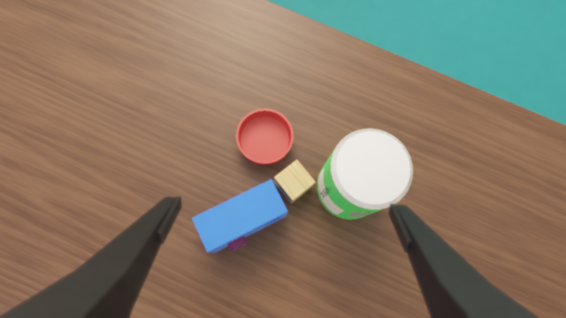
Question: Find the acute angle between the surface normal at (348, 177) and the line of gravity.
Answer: 0 degrees

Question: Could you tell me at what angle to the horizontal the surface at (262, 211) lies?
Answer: 0 degrees

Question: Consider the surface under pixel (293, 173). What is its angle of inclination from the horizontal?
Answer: 0 degrees

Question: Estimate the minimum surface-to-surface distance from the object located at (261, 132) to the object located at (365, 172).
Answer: 1.7 inches

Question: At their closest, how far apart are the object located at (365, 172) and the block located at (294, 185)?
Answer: 0.2 inches

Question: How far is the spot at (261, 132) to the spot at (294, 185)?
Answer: 3.2 inches

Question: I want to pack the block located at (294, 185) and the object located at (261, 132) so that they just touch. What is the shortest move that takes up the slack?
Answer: 0.5 inches

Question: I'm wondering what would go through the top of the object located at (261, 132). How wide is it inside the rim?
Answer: 2.4 inches

